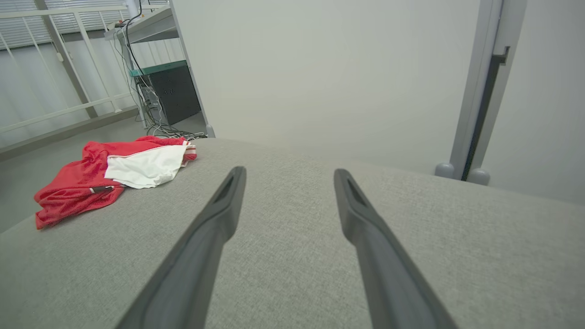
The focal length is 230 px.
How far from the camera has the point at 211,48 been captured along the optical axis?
0.830m

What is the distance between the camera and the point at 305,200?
0.899 feet

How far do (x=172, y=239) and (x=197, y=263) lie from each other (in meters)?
0.218

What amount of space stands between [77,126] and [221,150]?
8.829 ft

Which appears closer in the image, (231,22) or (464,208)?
(464,208)

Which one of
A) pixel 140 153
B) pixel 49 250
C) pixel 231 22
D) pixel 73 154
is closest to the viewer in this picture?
pixel 49 250

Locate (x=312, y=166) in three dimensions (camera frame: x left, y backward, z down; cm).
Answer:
(-3.7, -36.7, 0.8)

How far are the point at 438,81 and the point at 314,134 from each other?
364 mm

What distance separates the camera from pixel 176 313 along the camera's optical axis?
5.0 centimetres

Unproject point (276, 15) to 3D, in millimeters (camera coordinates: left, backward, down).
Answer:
(38, -620, -411)

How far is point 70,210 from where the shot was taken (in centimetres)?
31.0

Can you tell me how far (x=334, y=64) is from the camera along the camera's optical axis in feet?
1.917

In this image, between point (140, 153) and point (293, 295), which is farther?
point (140, 153)

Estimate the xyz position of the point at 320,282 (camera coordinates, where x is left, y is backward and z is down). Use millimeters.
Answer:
(-24, -178, 97)

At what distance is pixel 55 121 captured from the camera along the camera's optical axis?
2.123 metres

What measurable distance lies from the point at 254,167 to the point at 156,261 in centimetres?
19.8

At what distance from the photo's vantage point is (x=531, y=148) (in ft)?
1.377

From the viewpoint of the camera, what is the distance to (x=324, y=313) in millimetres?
157

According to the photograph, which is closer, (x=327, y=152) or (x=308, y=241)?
(x=308, y=241)

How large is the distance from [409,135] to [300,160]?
13.01 inches

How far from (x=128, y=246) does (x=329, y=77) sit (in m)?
0.568

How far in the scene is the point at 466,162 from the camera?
509mm

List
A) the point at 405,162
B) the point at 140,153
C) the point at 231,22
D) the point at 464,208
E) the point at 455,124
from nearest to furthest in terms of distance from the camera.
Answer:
the point at 464,208
the point at 140,153
the point at 455,124
the point at 405,162
the point at 231,22
